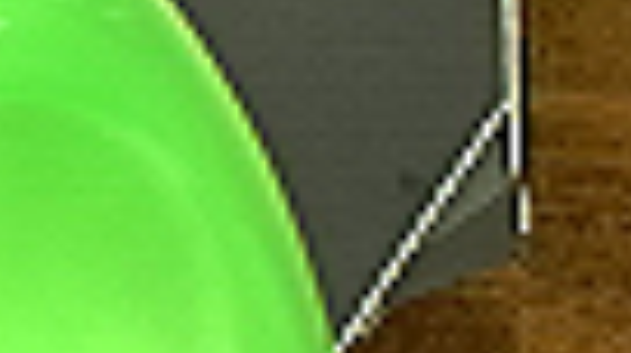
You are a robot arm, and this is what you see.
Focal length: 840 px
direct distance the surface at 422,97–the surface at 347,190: 5.6 centimetres.
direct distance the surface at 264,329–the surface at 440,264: 31.4 centimetres.
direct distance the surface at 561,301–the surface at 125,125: 59.6 centimetres.
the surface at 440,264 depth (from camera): 44.2 centimetres.
